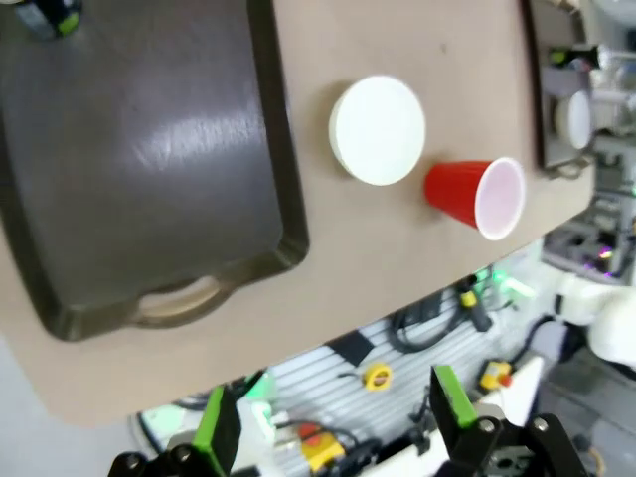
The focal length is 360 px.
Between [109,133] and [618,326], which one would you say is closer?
[109,133]

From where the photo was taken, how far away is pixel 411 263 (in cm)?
47.6

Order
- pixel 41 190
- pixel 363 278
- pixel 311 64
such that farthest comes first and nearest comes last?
pixel 363 278 > pixel 311 64 > pixel 41 190

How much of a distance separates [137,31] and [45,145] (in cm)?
12.7

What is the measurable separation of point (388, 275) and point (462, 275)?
0.155 meters

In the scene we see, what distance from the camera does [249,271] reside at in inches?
14.18

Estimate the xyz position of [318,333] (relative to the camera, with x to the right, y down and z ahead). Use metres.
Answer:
(0.010, 0.110, 0.445)

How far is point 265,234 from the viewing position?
370 mm

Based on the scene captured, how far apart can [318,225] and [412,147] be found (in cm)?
13.3

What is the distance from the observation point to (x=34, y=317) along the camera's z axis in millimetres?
280

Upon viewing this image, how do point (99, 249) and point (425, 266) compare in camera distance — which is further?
point (425, 266)

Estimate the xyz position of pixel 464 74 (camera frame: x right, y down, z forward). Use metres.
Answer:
(0.206, -0.230, 0.414)

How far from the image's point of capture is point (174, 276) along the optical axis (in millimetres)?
339

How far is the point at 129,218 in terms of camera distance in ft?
0.995

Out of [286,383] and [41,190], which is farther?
[286,383]

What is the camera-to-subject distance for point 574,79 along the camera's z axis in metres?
0.519

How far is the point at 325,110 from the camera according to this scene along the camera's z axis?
0.356m

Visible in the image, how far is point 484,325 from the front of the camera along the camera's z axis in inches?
32.05

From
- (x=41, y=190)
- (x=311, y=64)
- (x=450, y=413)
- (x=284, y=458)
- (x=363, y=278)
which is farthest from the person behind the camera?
(x=284, y=458)

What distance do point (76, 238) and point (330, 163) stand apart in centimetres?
26.8

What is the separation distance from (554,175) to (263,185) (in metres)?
0.561

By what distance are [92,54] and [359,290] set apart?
0.395 meters

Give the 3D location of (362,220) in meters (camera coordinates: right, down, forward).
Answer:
(0.061, -0.031, 0.419)
